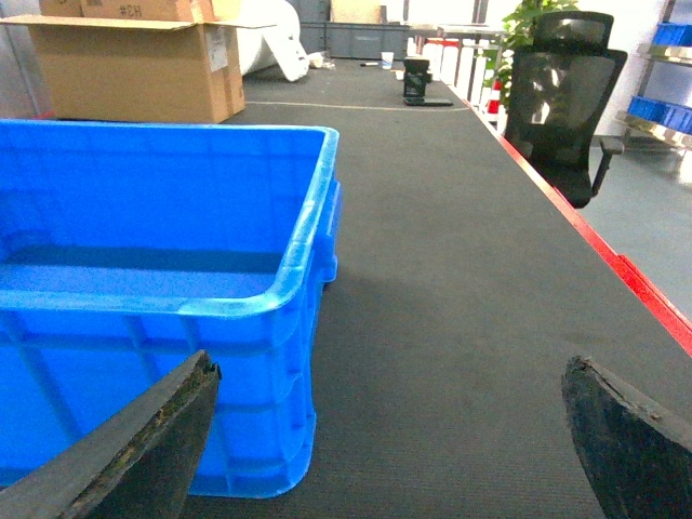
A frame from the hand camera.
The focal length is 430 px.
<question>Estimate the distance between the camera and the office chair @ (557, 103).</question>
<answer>196.6 centimetres.</answer>
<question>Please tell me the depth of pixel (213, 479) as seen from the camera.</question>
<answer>Pixel (213, 479) sits about 27.1 centimetres away.</answer>
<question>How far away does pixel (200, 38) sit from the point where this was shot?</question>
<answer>102.0 centimetres, roughly.</answer>
